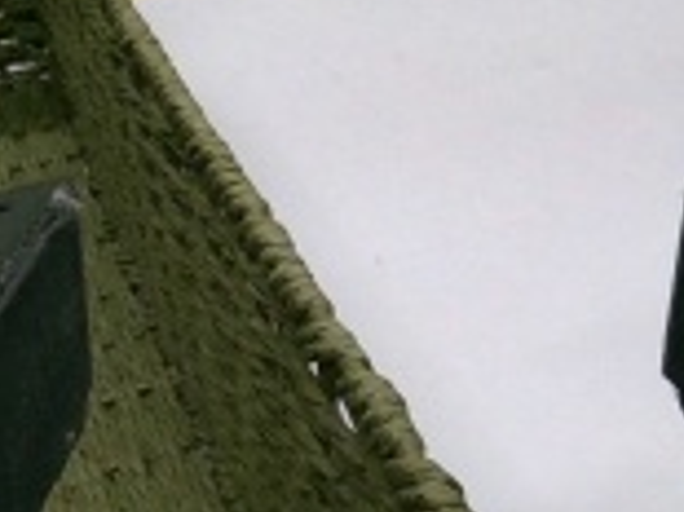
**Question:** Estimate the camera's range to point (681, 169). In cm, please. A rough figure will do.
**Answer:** Depth: 38 centimetres.

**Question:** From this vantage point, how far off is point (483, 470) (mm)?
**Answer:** About 273 millimetres from the camera.

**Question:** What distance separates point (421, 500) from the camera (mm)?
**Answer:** About 128 millimetres from the camera.

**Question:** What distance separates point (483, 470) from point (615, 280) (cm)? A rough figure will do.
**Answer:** 10 centimetres

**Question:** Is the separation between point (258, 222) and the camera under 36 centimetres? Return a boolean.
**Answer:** True

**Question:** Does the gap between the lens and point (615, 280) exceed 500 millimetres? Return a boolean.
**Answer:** False

